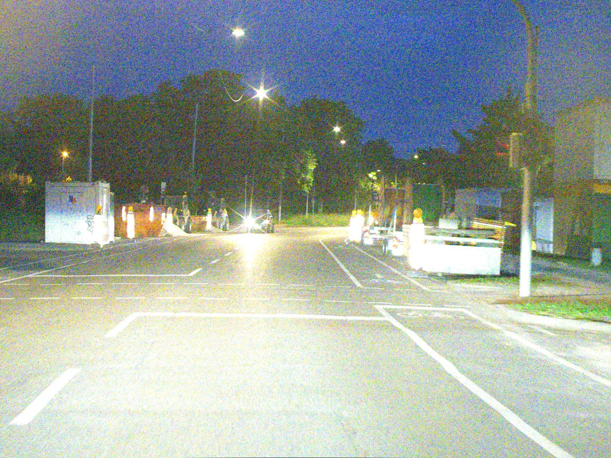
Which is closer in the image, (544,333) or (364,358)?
(364,358)

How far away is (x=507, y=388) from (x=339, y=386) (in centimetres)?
144

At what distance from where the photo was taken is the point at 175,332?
14886 millimetres

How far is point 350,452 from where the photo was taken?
8014 millimetres

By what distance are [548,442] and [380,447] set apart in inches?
47.1

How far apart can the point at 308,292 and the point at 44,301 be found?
4524 millimetres

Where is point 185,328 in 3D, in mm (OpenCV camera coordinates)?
(-1419, 1166, 15437)

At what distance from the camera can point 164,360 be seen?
40.9 ft

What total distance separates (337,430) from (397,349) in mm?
4952

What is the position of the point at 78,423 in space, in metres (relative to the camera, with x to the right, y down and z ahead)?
(-1.54, 1.31, 8.87)

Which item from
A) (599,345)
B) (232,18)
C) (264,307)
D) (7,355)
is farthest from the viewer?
(232,18)

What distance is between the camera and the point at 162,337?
14.5 metres

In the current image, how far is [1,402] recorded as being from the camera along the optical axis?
385 inches

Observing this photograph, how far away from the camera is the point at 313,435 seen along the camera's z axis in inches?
336

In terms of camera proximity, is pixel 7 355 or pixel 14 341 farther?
pixel 14 341

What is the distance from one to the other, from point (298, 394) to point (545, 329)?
7.25 metres

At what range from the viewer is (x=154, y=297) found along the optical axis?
20.1 m

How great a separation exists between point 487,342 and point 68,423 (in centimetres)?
703

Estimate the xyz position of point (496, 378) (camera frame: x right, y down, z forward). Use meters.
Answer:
(1.70, 1.32, 11.69)

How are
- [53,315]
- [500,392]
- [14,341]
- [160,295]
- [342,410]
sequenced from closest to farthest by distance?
[342,410] → [500,392] → [14,341] → [53,315] → [160,295]

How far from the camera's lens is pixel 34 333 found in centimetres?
1462

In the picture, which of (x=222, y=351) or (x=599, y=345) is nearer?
(x=222, y=351)

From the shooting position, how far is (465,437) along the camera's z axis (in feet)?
28.3
